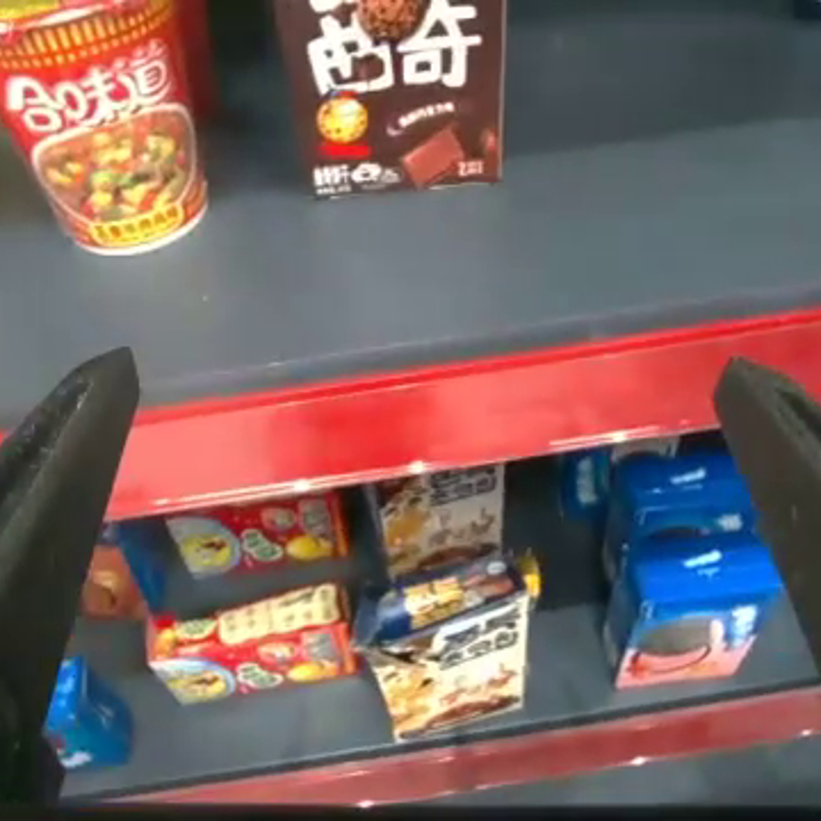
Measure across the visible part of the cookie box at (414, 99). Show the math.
Real span ~ 8.8 cm
Edge pixels: (295, 99), (502, 99)
Span in the image = 502 - 295 = 207 px
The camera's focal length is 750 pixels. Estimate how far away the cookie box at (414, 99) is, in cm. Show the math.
Distance from the camera = focal length * real span / span in the image = 750 * 8.8 / 207 = 31.9 cm
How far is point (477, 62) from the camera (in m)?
0.31
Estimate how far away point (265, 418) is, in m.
0.27
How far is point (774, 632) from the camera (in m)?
0.62
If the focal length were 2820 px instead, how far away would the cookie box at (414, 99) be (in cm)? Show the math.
Distance from the camera = focal length * real span / span in the image = 2820 * 8.8 / 207 = 119.9 cm
